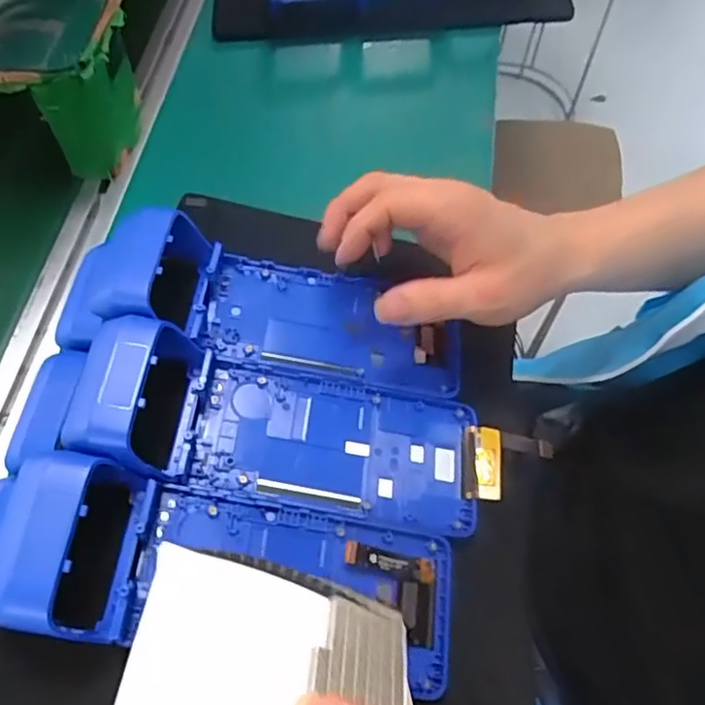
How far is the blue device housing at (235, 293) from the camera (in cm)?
38.2
